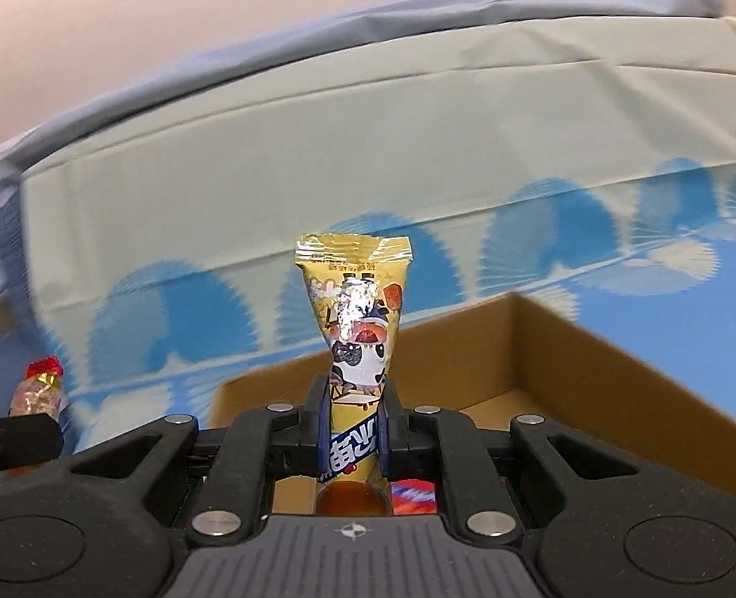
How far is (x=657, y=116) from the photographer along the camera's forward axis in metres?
0.683

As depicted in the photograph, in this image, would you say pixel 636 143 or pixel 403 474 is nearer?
pixel 403 474

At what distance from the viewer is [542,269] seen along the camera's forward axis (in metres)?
0.693

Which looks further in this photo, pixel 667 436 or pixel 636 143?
pixel 636 143

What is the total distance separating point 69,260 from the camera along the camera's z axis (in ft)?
1.935

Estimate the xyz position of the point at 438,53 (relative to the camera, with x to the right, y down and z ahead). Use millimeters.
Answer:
(111, -376, 643)

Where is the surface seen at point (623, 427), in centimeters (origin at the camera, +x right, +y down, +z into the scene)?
(17.6, 9.0, 28.0)

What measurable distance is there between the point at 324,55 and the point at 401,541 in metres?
0.704

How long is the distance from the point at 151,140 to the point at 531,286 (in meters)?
0.612

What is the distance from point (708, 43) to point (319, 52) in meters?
0.847

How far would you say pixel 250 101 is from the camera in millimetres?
617

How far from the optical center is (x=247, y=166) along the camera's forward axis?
0.621m

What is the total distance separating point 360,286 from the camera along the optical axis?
133 mm

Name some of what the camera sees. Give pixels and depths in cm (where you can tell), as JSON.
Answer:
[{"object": "yellow cartoon-printed snack packet", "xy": [355, 310], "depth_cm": 13.0}, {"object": "red-ended packet", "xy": [38, 391]}]

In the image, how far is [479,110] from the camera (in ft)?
2.146

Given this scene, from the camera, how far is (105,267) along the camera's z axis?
602 millimetres

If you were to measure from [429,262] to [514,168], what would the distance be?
197 mm
